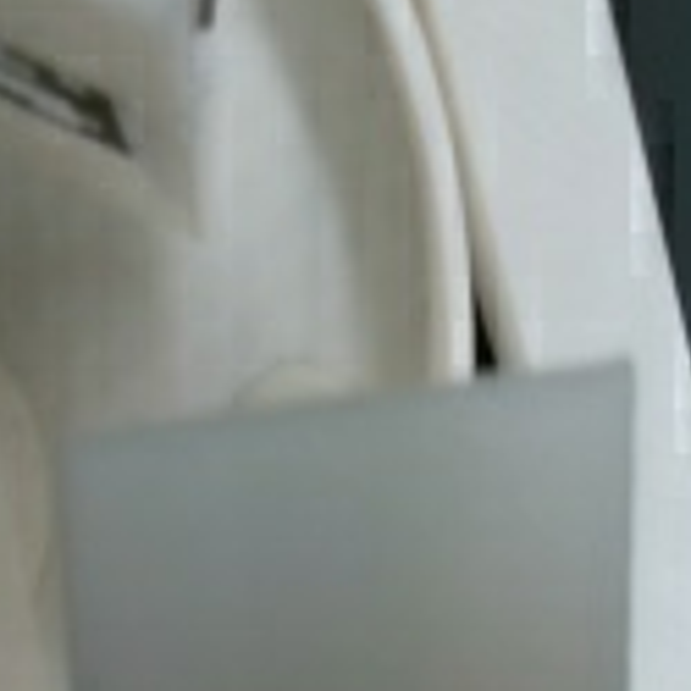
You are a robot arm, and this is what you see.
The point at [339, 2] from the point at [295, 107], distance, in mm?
12 mm.

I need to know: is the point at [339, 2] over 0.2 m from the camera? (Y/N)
N.

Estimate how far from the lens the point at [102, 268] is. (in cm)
13.7 cm.

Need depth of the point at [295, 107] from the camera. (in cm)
13.5 cm.

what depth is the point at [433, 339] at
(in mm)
127 mm.

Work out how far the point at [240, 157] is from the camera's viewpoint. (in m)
0.136 m.

